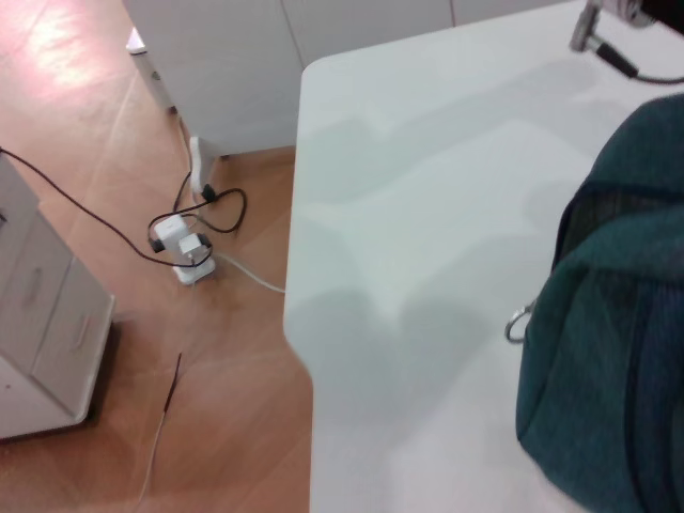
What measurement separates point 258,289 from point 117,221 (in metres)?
0.555

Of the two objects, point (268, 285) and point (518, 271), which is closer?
point (518, 271)

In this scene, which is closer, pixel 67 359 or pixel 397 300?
pixel 397 300

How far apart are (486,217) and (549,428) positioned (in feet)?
0.688

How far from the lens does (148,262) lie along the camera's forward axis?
1606 millimetres

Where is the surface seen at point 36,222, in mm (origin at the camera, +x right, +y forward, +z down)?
(-607, 1270, -70)

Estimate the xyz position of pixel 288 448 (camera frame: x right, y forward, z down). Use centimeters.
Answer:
(-11.1, 118.0, 34.5)

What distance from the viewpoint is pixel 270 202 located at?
1661 mm

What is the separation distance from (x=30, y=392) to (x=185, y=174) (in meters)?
0.831

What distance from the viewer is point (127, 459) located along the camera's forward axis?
1239 mm

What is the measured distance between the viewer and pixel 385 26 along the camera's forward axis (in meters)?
1.379

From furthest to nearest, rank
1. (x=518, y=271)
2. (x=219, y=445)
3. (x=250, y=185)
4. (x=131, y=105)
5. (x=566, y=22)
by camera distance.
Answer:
(x=131, y=105) → (x=250, y=185) → (x=219, y=445) → (x=566, y=22) → (x=518, y=271)

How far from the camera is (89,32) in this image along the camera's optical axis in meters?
2.714

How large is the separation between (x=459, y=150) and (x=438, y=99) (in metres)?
0.078

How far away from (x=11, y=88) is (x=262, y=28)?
1.543 metres

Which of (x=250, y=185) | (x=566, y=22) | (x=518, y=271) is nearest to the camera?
(x=518, y=271)

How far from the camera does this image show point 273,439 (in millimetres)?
1196

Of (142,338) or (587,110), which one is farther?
(142,338)

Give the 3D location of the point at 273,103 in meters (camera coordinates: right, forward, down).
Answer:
(-0.189, 1.607, -0.386)

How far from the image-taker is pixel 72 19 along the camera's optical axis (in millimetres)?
2850

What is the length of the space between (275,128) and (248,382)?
2.282 ft

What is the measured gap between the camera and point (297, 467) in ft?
3.782

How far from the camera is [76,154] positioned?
2.068m
